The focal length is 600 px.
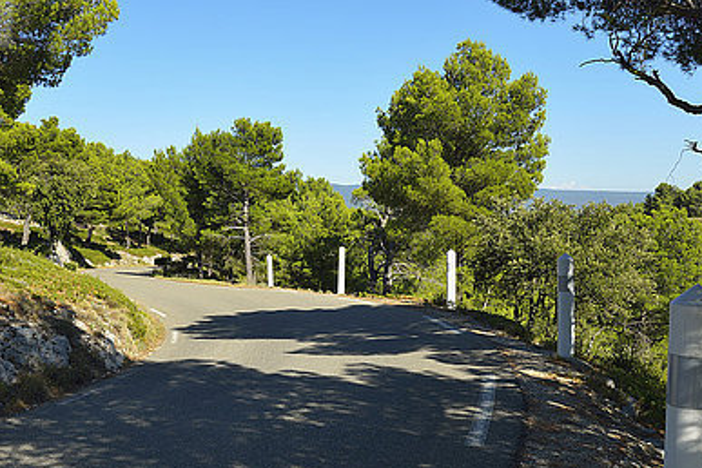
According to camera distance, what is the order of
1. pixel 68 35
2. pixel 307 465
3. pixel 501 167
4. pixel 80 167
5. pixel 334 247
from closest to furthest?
pixel 307 465 → pixel 68 35 → pixel 501 167 → pixel 80 167 → pixel 334 247

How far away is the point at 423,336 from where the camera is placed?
10.3 meters

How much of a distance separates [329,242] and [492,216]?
88.5 feet

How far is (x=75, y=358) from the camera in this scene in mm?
7939

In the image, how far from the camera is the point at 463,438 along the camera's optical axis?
5.04 meters

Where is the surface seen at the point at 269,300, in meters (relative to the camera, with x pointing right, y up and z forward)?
(-2.41, -1.95, 17.51)

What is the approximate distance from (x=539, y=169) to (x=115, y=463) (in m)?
26.2

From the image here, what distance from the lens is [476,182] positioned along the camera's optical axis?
86.3 feet

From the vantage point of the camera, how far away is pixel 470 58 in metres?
27.6

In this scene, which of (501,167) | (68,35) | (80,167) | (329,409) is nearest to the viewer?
(329,409)

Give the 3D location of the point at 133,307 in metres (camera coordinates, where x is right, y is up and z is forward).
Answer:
(-4.50, -1.52, 12.03)

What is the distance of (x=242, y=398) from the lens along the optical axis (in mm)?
6297

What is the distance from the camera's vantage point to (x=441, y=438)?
198 inches

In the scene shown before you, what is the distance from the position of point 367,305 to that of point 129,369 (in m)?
7.84

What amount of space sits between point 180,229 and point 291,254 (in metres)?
9.30

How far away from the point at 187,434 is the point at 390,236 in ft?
73.6

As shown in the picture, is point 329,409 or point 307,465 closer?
point 307,465

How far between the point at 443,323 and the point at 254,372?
17.4 feet

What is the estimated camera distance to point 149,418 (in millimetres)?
5590

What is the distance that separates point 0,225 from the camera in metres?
54.1

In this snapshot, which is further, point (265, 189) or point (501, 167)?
point (265, 189)

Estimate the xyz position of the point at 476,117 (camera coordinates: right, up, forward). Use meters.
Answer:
(5.25, 4.94, 27.06)

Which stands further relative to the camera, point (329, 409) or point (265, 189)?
point (265, 189)
